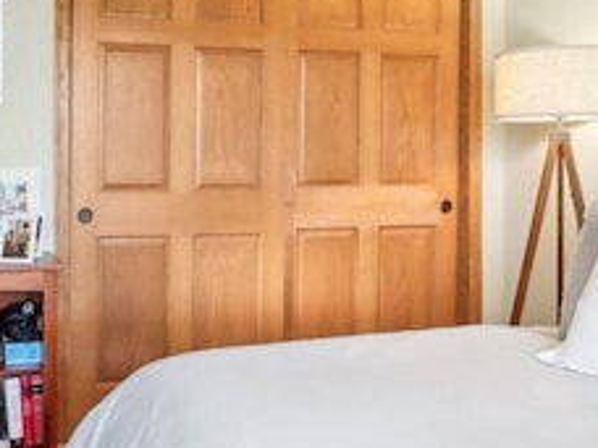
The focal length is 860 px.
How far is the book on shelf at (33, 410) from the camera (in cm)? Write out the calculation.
Edge pixels: (33, 374), (33, 446)
Physical span ≈ 24.9 cm
Span in pixels = 446 - 374 = 72 px
Depth = focal length * physical span / span in pixels = 860 * 24.9 / 72 = 297.4 cm
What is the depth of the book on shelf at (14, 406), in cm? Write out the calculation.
Edge pixels: (11, 376), (18, 445)
Physical span ≈ 24.1 cm
Span in pixels = sqrt((18 - 11)^2 + (445 - 376)^2) = 69 px
Depth = focal length * physical span / span in pixels = 860 * 24.1 / 69 = 300.4 cm
